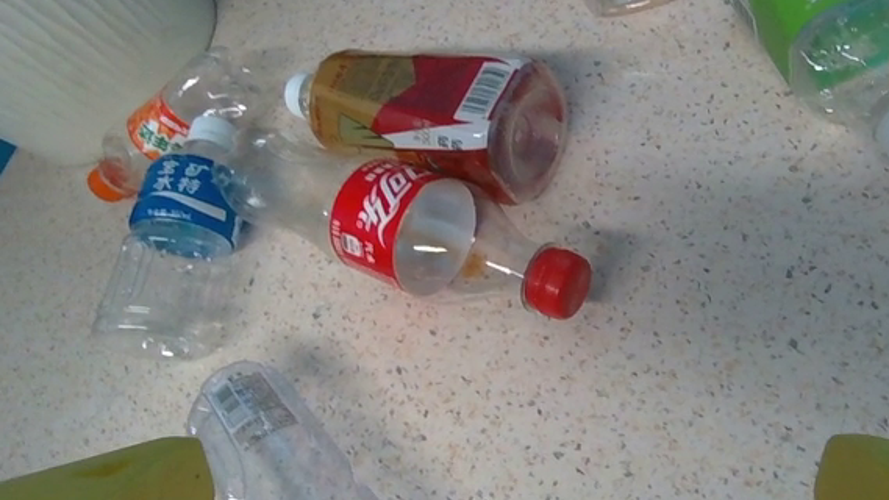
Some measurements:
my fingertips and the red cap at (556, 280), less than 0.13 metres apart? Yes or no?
no

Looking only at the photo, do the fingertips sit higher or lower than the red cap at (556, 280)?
The fingertips are lower in the photo.

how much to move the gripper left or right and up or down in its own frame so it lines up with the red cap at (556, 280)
Go 0.021 metres right and 0.057 metres down.

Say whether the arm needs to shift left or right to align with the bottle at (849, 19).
For the bottle at (849, 19), it's right.

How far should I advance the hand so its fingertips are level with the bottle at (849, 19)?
About 0.191 metres, forward only.

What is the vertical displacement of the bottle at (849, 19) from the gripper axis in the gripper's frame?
Estimate: 0.044 metres up.

